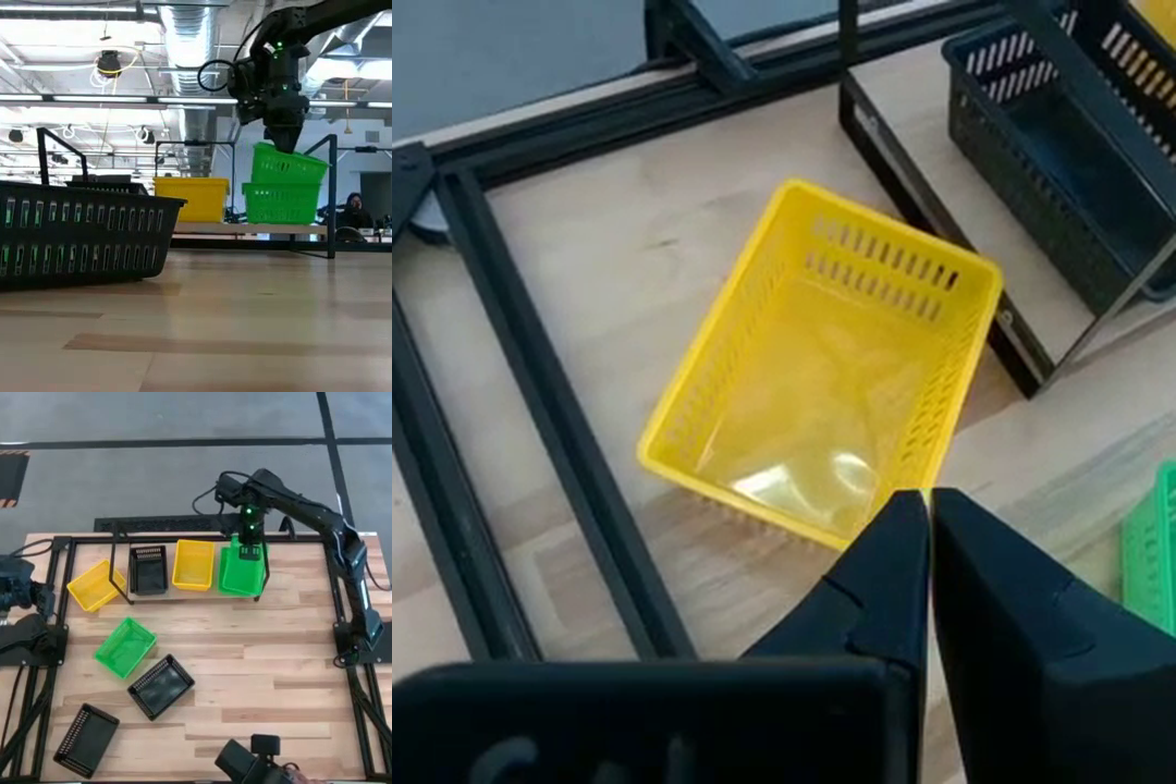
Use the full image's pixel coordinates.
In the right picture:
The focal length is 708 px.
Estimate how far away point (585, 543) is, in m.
0.310
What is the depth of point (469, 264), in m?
0.328
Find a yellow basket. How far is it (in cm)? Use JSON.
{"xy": [819, 358], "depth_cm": 36.0}
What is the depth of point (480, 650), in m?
0.274
